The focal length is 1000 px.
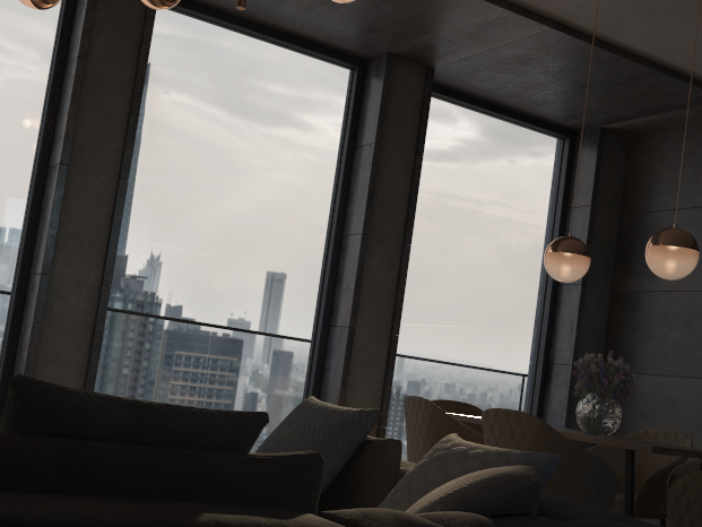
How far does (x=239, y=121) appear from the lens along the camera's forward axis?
6.30 m

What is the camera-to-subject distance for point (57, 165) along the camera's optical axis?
5482 mm

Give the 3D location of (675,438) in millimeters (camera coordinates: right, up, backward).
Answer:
(1742, -938, -5266)

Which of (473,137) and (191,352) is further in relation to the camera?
(473,137)

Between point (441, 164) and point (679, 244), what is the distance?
2.87 metres

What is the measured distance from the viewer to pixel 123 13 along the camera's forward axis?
18.6 ft

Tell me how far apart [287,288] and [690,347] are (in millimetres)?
2781

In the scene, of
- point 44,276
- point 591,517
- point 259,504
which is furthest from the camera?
point 44,276

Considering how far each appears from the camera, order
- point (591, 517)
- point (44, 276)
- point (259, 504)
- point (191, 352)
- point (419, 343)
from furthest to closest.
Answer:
point (419, 343) → point (191, 352) → point (44, 276) → point (591, 517) → point (259, 504)

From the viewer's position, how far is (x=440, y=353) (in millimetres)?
7013

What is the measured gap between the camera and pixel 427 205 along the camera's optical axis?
7.00m

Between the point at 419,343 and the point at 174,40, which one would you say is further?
the point at 419,343

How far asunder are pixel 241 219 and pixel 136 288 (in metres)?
0.80

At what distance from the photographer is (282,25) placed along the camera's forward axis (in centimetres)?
633

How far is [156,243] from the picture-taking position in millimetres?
6006

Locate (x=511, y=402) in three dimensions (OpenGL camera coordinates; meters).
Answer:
(1.19, -1.03, -7.32)

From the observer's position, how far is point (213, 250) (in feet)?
20.3

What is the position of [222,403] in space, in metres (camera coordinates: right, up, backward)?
(-0.79, -0.86, -6.18)

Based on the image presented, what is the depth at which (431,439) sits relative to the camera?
444cm

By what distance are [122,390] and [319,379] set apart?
1.28 meters

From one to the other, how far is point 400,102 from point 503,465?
4115 millimetres

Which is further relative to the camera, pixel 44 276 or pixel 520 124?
pixel 520 124

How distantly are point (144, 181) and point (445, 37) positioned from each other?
6.61 feet
